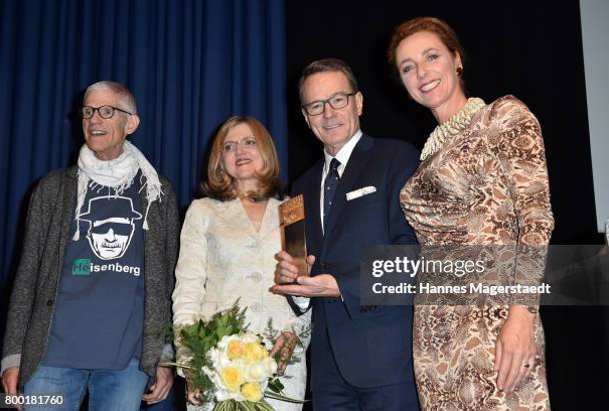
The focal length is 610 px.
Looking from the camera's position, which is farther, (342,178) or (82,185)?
(82,185)

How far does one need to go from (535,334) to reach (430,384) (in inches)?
13.7

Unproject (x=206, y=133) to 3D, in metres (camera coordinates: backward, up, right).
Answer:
(-3.76, 0.44, -0.60)

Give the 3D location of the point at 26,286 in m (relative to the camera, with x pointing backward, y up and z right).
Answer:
(-2.41, -0.32, -1.09)

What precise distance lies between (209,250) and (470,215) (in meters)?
1.07

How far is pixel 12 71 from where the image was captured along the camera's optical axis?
3.99 m

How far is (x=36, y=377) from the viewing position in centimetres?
224

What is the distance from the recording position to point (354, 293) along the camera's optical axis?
190 cm

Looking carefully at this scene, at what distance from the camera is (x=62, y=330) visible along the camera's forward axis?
2.31 meters

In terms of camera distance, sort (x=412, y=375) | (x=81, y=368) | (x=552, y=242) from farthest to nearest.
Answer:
(x=552, y=242) > (x=81, y=368) > (x=412, y=375)

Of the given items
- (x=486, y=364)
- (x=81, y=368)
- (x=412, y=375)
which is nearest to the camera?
(x=486, y=364)

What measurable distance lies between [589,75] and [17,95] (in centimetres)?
344

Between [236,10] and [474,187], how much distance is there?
2.63 m

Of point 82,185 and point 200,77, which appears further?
point 200,77

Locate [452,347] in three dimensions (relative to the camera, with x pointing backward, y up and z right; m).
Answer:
(-1.69, -0.39, 0.41)

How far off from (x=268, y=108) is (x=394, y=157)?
6.13 ft

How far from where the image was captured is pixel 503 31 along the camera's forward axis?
3.54 meters

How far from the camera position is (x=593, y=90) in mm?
3351

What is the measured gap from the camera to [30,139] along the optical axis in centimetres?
391

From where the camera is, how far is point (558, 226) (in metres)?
3.35

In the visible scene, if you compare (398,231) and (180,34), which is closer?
(398,231)

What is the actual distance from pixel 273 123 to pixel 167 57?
808 millimetres

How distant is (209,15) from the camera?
3906 millimetres
